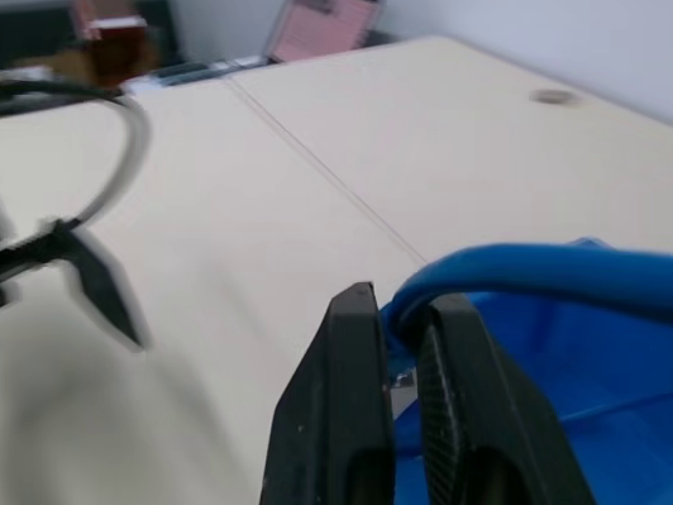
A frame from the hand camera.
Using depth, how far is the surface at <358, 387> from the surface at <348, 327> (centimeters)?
1.3 centimeters
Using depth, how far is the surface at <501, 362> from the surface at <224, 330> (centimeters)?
27.0 centimeters
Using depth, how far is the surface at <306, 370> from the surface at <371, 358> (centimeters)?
0.9 centimeters
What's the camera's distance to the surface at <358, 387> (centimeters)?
6.6 centimeters
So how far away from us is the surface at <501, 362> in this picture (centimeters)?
7.0 centimeters
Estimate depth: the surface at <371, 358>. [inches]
2.8 inches
